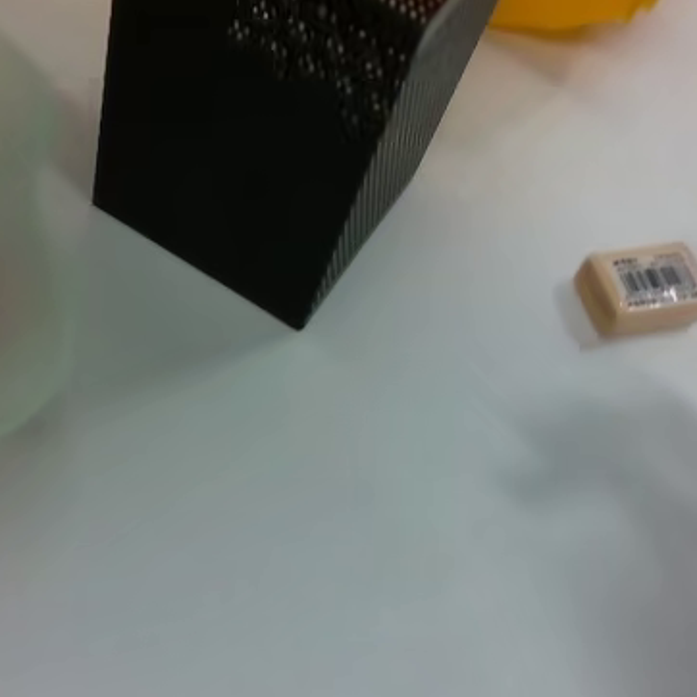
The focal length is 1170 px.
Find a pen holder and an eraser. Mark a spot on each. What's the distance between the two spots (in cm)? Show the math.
Pen holder: at (278, 87), depth ~ 25.8 cm
Eraser: at (649, 289), depth ~ 33.1 cm
Offset across the image ~ 11.5 cm
Depth offset = 33.1 - 25.8 = 7.3 cm
Distance = sqrt(offset across the image**2 + depth offset**2) = sqrt(11.5**2 + 7.3**2) = 13.6 cm
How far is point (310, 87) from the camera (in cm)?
25.3
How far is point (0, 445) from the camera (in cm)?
29.2
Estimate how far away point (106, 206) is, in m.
0.33
